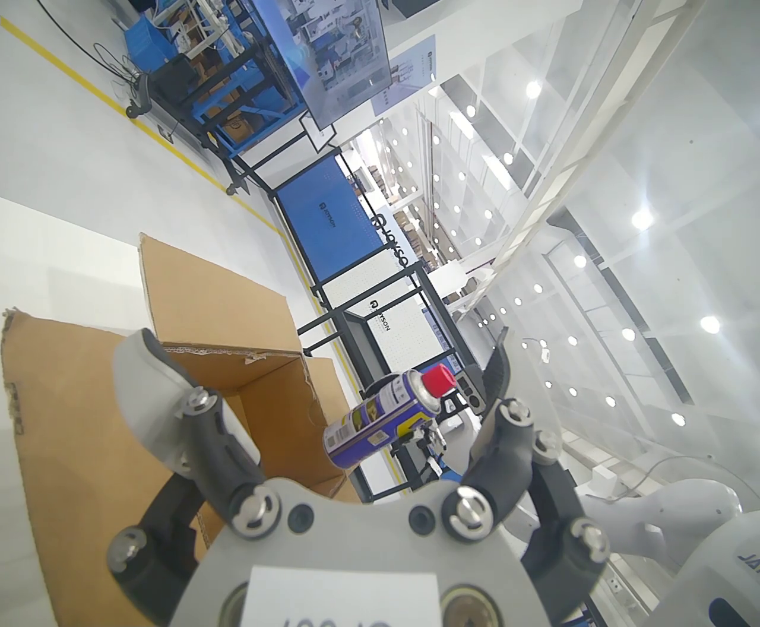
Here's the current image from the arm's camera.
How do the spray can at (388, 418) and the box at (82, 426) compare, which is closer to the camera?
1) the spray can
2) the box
2
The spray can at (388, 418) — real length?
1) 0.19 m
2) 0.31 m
1
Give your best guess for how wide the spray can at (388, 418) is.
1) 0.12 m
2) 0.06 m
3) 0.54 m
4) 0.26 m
2
